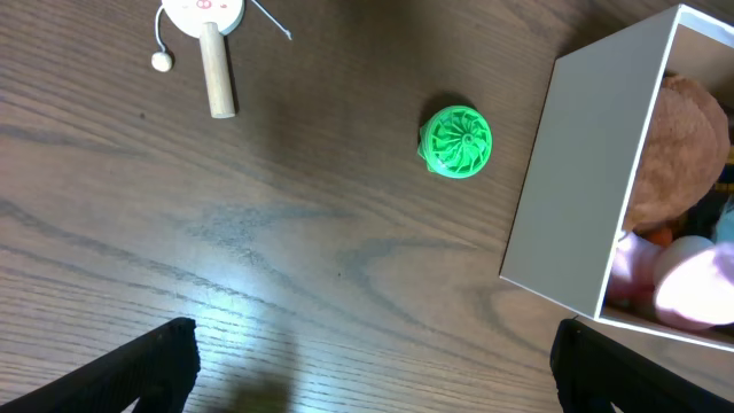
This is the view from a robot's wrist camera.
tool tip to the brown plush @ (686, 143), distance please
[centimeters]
25.6 cm
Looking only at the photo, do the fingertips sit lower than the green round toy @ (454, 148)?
yes
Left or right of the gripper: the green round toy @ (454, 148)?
right
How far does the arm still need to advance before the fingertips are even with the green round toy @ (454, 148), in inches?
7.2 in
